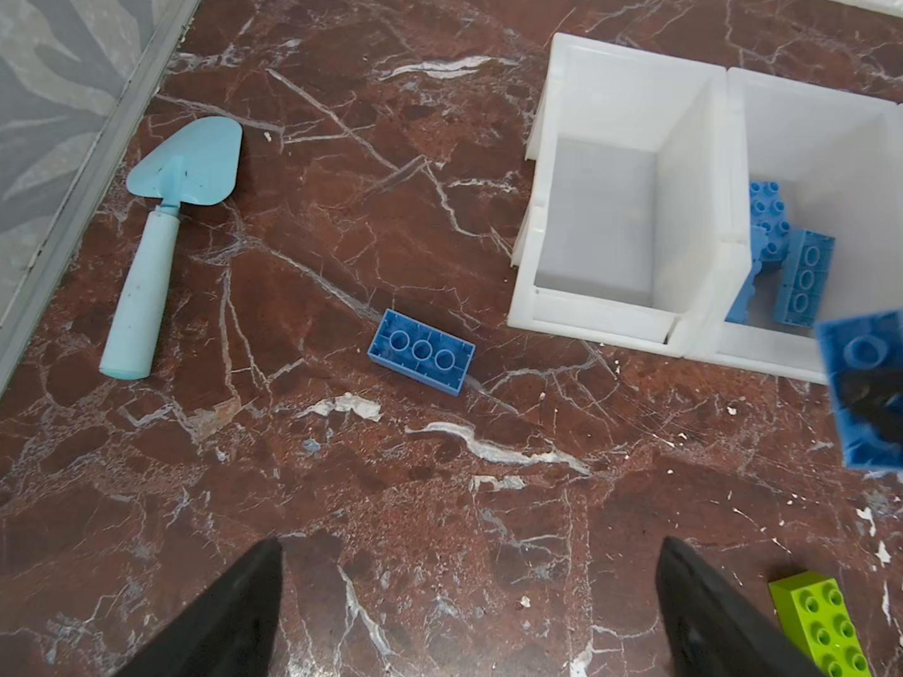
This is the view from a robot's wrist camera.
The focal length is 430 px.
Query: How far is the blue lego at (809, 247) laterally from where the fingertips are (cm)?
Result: For the blue lego at (809, 247): 24.9 cm to the right.
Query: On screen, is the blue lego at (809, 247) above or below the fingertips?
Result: The blue lego at (809, 247) appears above the fingertips in the photo.
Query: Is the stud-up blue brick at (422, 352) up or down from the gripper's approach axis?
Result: To aim directly at the stud-up blue brick at (422, 352), the end effector must shift, in its own frame, down.
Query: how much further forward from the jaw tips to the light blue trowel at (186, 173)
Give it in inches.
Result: About 9.7 in, forward only.
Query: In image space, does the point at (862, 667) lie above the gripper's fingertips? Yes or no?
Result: No.
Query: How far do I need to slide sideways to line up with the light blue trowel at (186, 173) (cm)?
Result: Probably 19.1 cm to the left.
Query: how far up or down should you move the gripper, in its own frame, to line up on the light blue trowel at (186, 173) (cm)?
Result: The up/down offset of the light blue trowel at (186, 173) from the tool axis, in gripper coordinates, is 4.3 cm up.
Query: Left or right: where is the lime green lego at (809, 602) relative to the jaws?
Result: Right, as far as I can tell.
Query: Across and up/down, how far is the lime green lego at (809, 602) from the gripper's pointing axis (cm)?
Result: To line the gripper up with the lime green lego at (809, 602) in its own frame, it should move 21.0 cm to the right and 17.0 cm down.
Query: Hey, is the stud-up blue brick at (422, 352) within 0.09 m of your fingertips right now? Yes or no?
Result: no
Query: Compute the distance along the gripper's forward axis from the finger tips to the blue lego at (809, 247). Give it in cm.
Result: 23.1 cm ahead.
